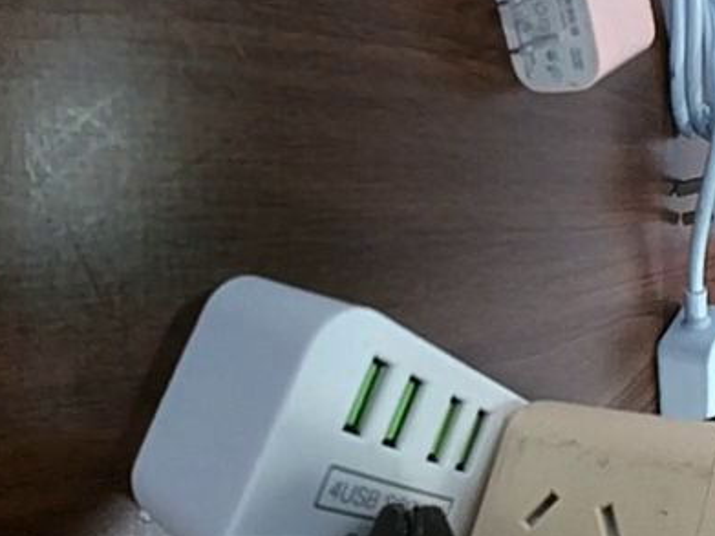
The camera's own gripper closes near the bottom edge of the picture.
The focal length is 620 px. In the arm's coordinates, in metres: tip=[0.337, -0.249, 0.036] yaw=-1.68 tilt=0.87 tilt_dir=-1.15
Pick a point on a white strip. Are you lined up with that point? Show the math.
White strip: pixel (284, 423)
Going straight down, the gripper lands at: (291, 466)
Gap right in the image ≈ -0.022 m
Gap up in the image ≈ 0.025 m
Image right, in the arm's axes = (cos(yaw), sin(yaw)) = (cos(-1.68), sin(-1.68)) = (-0.109, -0.994)
Image up, in the arm's axes = (-sin(yaw), cos(yaw)) = (0.994, -0.109)
Move = gap right * image right + gap up * image up = -0.022 * (-0.109, -0.994) + 0.025 * (0.994, -0.109) = (0.027, 0.019) m
Goal = tip + move = (0.337, -0.249) + (0.027, 0.019) = (0.364, -0.230) m
Length of the move = sqrt(0.027^2 + 0.019^2) = 0.033 m
Lined up (within 0.02 m)? 0.033 >= 0.02, so no
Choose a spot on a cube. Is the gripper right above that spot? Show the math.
Cube: pixel (646, 524)
Going straight down, the gripper lands at: (291, 466)
Gap right in the image ≈ 0.023 m
Gap up in the image ≈ 0.003 m
Image right, in the arm's axes = (cos(yaw), sin(yaw)) = (cos(-1.68), sin(-1.68)) = (-0.109, -0.994)
Image up, in the arm's axes = (-sin(yaw), cos(yaw)) = (0.994, -0.109)
Move = gap right * image right + gap up * image up = 0.023 * (-0.109, -0.994) + 0.003 * (0.994, -0.109) = (0.000, -0.023) m
Goal = tip + move = (0.337, -0.249) + (0.000, -0.023) = (0.337, -0.272) m
Length of the move = sqrt(0.000^2 + (-0.023)^2) = 0.023 m
Lined up (within 0.02 m)? 0.023 >= 0.02, so no
